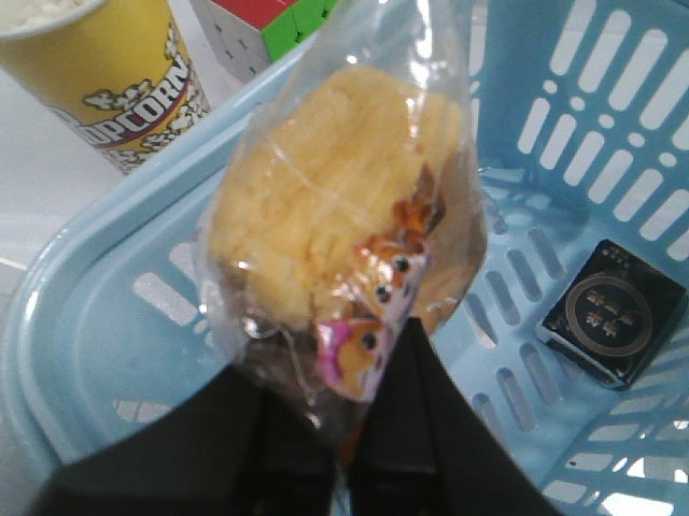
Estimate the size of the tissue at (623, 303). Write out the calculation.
Actual span ≈ 7.4 cm
Edge pixels: (580, 365), (651, 266)
Span in the image = √((651 − 580)² + (365 − 266)²) = 122 px
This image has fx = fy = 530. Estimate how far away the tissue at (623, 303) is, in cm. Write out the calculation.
Distance = focal length × actual span / span in the image = 530 × 7.4 / 122 = 32.1 cm
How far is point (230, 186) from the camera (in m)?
0.107
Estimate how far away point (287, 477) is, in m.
0.073
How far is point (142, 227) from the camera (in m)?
0.213
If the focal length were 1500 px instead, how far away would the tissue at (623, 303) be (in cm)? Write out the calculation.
Distance = focal length × actual span / span in the image = 1500 × 7.4 / 122 = 91.0 cm
